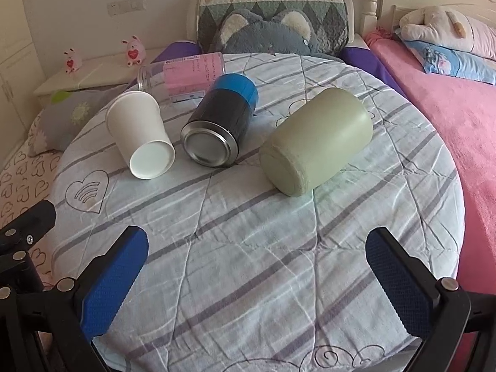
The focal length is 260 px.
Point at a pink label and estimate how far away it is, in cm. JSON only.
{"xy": [188, 75], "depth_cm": 36.7}
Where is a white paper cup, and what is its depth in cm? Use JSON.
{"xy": [134, 122], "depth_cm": 26.3}
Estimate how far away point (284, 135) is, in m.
0.23
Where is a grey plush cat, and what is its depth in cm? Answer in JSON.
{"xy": [244, 31], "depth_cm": 95.4}
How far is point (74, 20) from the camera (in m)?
1.24
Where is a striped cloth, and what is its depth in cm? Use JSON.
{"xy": [256, 296], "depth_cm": 18.0}
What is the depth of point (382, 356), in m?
0.14
